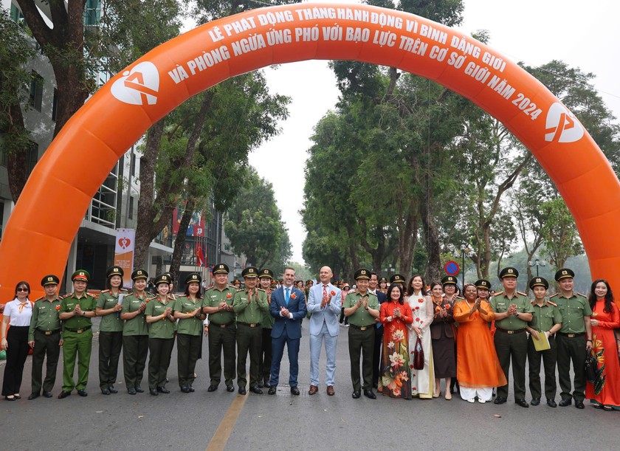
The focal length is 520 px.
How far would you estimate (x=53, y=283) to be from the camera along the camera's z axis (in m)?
6.93

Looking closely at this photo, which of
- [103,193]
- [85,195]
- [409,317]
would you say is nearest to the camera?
[409,317]

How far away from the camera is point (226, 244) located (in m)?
64.9

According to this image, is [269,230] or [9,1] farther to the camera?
[269,230]

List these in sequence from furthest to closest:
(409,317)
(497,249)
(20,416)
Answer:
(497,249) → (409,317) → (20,416)

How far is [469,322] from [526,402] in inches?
47.8

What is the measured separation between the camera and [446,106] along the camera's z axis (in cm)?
1872

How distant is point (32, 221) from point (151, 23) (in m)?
6.24

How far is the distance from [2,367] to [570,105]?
2601 cm

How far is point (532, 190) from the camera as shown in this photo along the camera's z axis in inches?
1259

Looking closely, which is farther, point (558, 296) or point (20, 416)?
point (558, 296)

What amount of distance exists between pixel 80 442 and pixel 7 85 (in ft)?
28.1

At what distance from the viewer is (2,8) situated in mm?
14609

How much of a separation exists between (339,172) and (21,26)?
18086mm

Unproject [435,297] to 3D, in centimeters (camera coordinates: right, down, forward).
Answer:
(181, 103, 747)

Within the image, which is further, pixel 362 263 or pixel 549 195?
pixel 362 263

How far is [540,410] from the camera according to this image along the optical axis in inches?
255

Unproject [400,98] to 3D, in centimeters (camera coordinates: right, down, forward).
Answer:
(347, -487, 2000)

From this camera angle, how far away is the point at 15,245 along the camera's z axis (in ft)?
27.0

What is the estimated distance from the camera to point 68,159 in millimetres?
8508

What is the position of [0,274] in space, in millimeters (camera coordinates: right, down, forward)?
(-4857, 776, 8172)

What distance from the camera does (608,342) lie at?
6.89 m

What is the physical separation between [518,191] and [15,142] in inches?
1155
